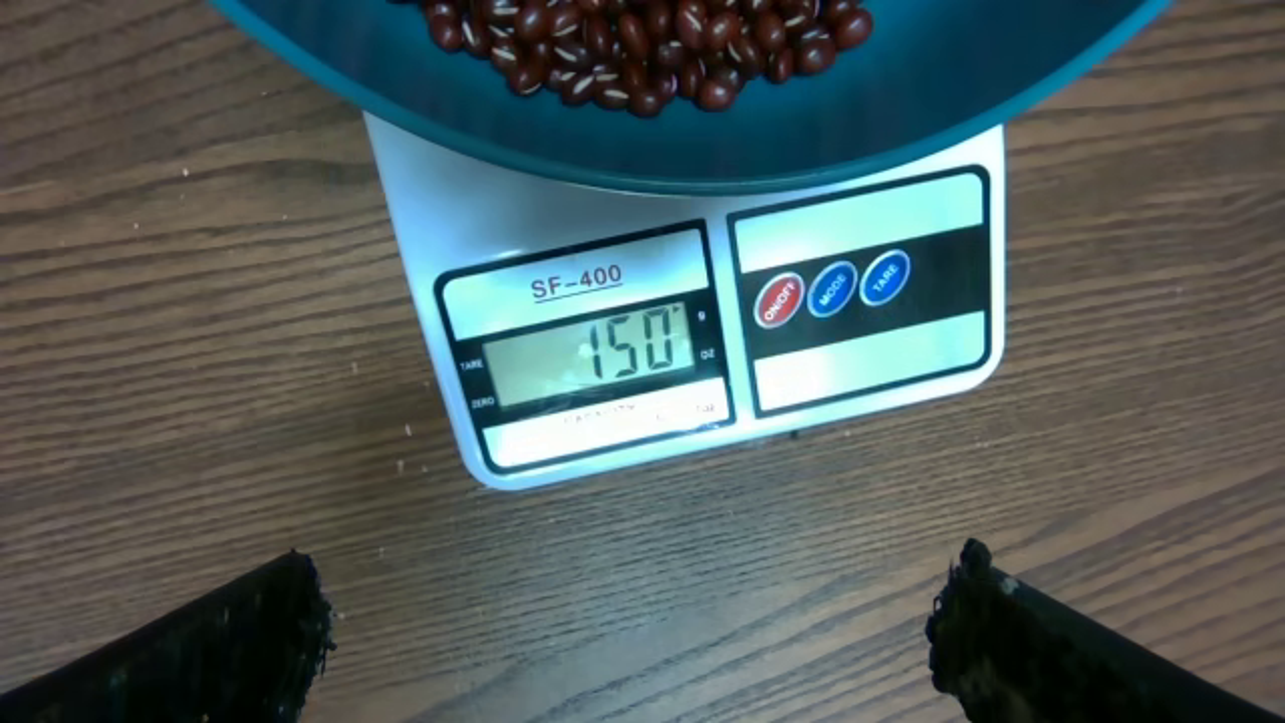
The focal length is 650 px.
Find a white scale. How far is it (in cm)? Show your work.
Location: (657, 328)
Endpoints: (413, 302), (1003, 312)
Size in the image = √((1003 − 413)² + (312 − 302)²) = 590 px
Physical size ≈ 15.7 cm
Depth = focal length × physical size ÷ size in the image = 650 × 15.7 ÷ 590 = 17.3 cm
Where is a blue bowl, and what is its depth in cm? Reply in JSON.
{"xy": [960, 61], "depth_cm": 10.4}
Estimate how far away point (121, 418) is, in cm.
18.0
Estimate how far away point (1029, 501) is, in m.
0.210
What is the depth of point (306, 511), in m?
0.190
